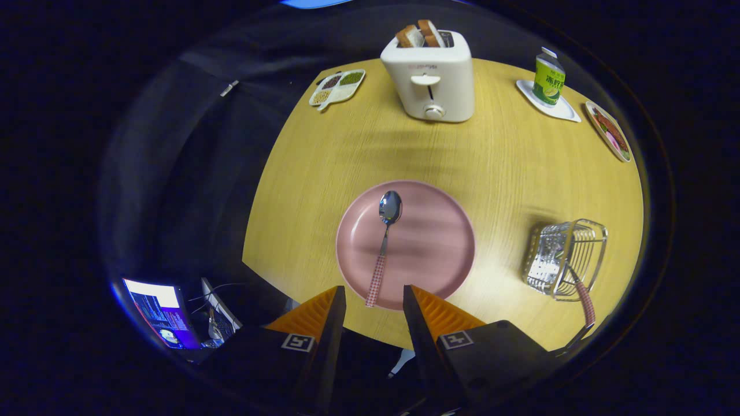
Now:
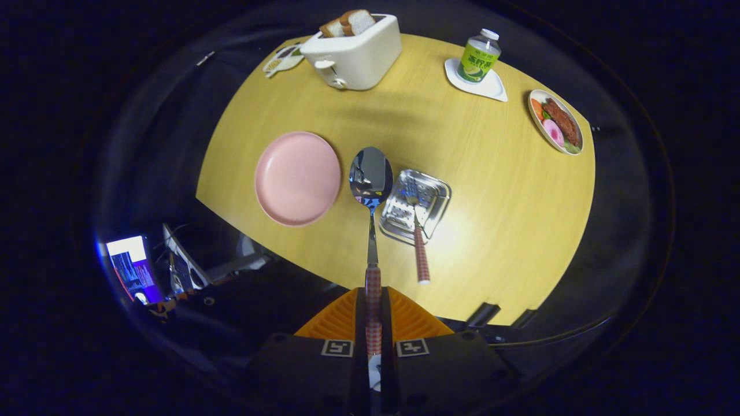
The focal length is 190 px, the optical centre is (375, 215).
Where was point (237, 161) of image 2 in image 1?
[299, 218]
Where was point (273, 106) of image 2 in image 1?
[339, 146]
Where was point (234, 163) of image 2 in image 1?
[294, 221]
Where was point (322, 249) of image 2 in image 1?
hidden
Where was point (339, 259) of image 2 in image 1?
hidden
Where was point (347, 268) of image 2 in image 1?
hidden
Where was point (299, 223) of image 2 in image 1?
hidden
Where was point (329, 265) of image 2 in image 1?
hidden
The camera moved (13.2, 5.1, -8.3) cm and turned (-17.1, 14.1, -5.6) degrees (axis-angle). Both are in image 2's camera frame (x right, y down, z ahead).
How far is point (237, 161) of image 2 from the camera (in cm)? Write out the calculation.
Same point in image 1: (299, 218)
Lens distortion: too large to triangulate
Depth by eye ≈ 39.7 cm
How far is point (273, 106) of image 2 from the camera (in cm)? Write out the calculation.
Same point in image 1: (339, 146)
Lens distortion: too large to triangulate
Depth by eye ≈ 36.4 cm
